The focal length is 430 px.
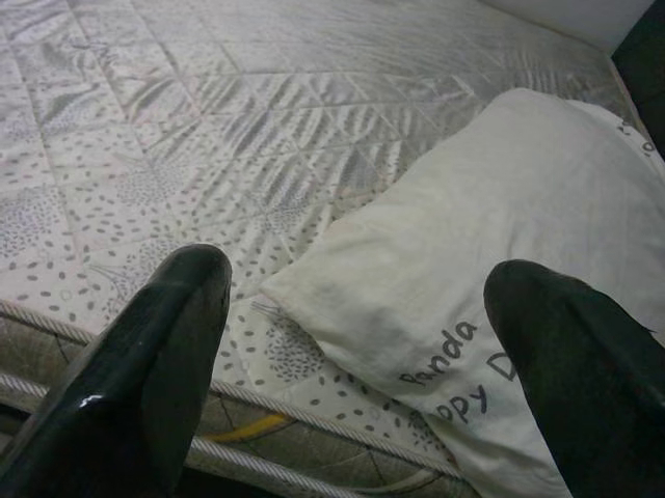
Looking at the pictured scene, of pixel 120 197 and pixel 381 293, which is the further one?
pixel 120 197

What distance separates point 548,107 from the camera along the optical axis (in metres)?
0.622

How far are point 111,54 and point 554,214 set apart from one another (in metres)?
0.657

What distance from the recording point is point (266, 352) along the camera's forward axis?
41.9cm

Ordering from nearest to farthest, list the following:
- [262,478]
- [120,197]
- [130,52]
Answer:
[262,478] → [120,197] → [130,52]

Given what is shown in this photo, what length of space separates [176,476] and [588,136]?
0.633 meters

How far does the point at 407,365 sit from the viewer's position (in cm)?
36.3

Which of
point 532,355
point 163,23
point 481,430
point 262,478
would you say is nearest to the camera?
point 532,355

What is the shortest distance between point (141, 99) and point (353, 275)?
1.423 feet

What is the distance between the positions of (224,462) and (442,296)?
0.920ft

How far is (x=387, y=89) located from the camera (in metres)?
0.806

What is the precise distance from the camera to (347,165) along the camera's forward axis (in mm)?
630

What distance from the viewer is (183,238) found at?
47.4 cm

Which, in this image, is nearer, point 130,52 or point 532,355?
point 532,355

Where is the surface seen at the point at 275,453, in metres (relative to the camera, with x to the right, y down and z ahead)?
(-0.059, 0.200, 0.408)

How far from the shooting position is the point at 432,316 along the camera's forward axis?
352 millimetres

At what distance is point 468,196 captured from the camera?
41.7 cm

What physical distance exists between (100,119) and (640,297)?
654mm

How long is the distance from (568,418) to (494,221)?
34.3 cm

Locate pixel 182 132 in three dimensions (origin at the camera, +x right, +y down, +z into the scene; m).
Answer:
(-0.211, -0.159, 0.577)

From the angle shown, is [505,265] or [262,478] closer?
[505,265]

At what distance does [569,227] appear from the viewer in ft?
1.345

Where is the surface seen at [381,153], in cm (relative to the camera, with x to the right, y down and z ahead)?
(7.2, -15.1, 67.2)
